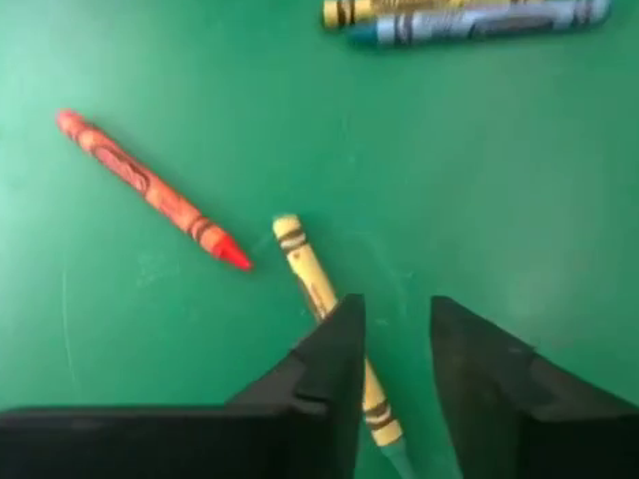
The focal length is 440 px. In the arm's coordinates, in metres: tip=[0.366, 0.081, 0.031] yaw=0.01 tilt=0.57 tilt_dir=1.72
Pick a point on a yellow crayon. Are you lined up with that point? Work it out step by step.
Yellow crayon: pixel (307, 268)
Going straight down, the gripper lands at: (400, 319)
Gap right in the image ≈ -0.029 m
Gap up in the image ≈ 0.016 m
Image right, in the arm's axes = (cos(yaw), sin(yaw)) = (cos(0.01), sin(0.01)) = (1.000, 0.010)
Image up, in the arm's axes = (-sin(yaw), cos(yaw)) = (-0.010, 1.000)
Move = gap right · image right + gap up · image up = -0.029 · (1.000, 0.010) + 0.016 · (-0.010, 1.000) = (-0.029, 0.016) m
Target = tip + move = (0.366, 0.081) + (-0.029, 0.016) = (0.337, 0.097) m
Distance to move = √((-0.029)² + 0.016²) = 0.033 m
Lined up (within 0.02 m)? 0.033 ≥ 0.02, so no
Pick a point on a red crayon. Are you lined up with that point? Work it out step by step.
Red crayon: pixel (150, 193)
Going straight down, the gripper lands at: (400, 319)
Gap right in the image ≈ -0.085 m
Gap up in the image ≈ 0.044 m
Image right, in the arm's axes = (cos(yaw), sin(yaw)) = (cos(0.01), sin(0.01)) = (1.000, 0.010)
Image up, in the arm's axes = (-sin(yaw), cos(yaw)) = (-0.010, 1.000)
Move = gap right · image right + gap up · image up = -0.085 · (1.000, 0.010) + 0.044 · (-0.010, 1.000) = (-0.085, 0.043) m
Target = tip + move = (0.366, 0.081) + (-0.085, 0.043) = (0.281, 0.124) m
Distance to move = √((-0.085)² + 0.043²) = 0.095 m
Lined up (within 0.02 m)? 0.095 ≥ 0.02, so no
